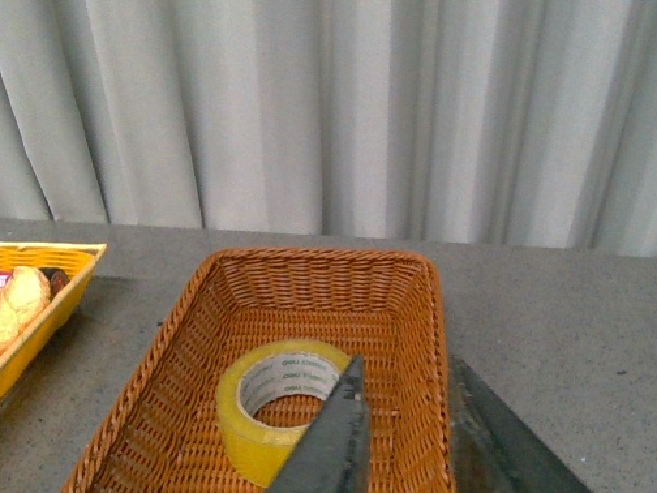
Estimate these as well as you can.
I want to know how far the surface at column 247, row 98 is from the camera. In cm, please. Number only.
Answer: 64.7
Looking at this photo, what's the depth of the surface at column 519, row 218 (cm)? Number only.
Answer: 71.2
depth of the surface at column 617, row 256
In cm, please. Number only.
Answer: 66.9
